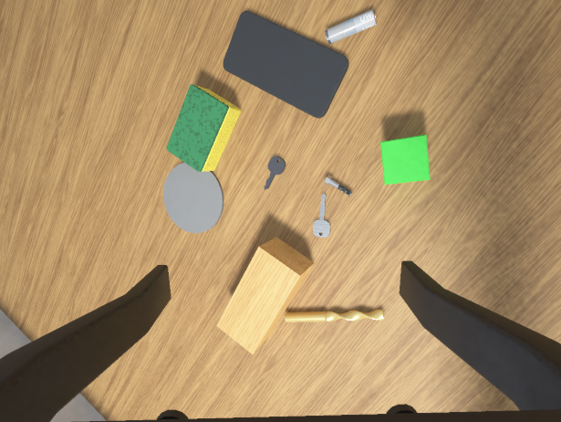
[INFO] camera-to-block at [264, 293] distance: 0.39 m.
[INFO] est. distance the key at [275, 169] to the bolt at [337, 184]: 0.08 m.
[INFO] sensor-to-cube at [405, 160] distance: 0.32 m.
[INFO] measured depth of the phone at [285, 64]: 0.38 m.
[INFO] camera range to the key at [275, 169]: 0.41 m.
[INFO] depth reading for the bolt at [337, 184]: 0.38 m.
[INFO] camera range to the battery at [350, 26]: 0.35 m.
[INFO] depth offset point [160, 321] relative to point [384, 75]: 0.17 m.
